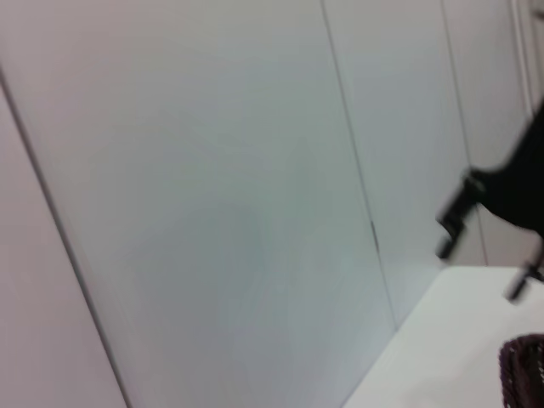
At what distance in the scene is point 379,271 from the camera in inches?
27.42

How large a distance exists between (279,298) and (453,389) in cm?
24.7

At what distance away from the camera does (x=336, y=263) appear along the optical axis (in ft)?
2.002

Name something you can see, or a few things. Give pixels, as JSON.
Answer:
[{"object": "brown basket", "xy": [524, 370]}]

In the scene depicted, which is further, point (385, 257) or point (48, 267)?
point (385, 257)

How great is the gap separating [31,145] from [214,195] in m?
0.162

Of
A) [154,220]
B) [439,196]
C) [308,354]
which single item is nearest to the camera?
[154,220]

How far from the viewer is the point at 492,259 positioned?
1075 mm

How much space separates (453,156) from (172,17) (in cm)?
64.1

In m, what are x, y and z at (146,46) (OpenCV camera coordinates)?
(-0.090, -0.121, 0.393)

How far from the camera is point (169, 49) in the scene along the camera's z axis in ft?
1.346

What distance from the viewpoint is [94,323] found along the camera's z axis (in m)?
0.363

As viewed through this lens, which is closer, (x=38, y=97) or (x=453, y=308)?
(x=38, y=97)

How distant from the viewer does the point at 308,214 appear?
0.564m

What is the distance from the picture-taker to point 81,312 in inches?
13.97

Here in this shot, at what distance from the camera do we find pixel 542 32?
4.304 ft

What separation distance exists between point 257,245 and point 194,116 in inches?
5.49

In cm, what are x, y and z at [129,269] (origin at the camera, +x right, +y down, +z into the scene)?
(-10.1, 4.7, 38.3)
